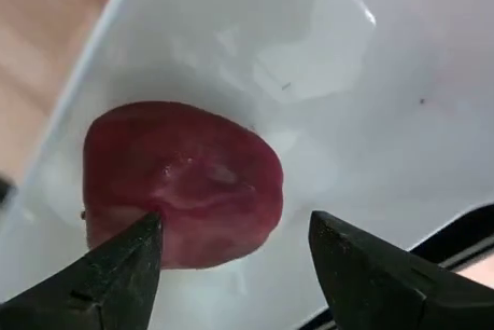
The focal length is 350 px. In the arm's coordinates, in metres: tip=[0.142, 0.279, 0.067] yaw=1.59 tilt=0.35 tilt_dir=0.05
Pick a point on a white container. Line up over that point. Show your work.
White container: at (224, 66)
Where the gripper would land: (239, 184)
Error right in the image ≈ -0.004 m
Error up in the image ≈ 0.022 m
Image right, in the arm's axes = (cos(yaw), sin(yaw)) = (cos(1.59), sin(1.59)) = (-0.019, 1.000)
Image up, in the arm's axes = (-sin(yaw), cos(yaw)) = (-1.000, -0.019)
Move = error right · image right + error up · image up = -0.004 · (-0.019, 1.000) + 0.022 · (-1.000, -0.019) = (-0.022, -0.004) m
Target = tip + move = (0.142, 0.279) + (-0.022, -0.004) = (0.120, 0.275) m
Distance to move = √((-0.022)² + (-0.004)²) = 0.022 m
Lined up already (within 0.02 m)? 0.022 ≥ 0.02, so no
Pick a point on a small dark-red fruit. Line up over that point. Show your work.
Small dark-red fruit: at (182, 183)
Where the gripper would land: (239, 184)
Error right in the image ≈ -0.020 m
Error up in the image ≈ 0.005 m
Image right, in the arm's axes = (cos(yaw), sin(yaw)) = (cos(1.59), sin(1.59)) = (-0.019, 1.000)
Image up, in the arm's axes = (-sin(yaw), cos(yaw)) = (-1.000, -0.019)
Move = error right · image right + error up · image up = -0.020 · (-0.019, 1.000) + 0.005 · (-1.000, -0.019) = (-0.005, -0.020) m
Target = tip + move = (0.142, 0.279) + (-0.005, -0.020) = (0.137, 0.259) m
Distance to move = √((-0.005)² + (-0.020)²) = 0.021 m
Lined up already (within 0.02 m)? 0.021 ≥ 0.02, so no
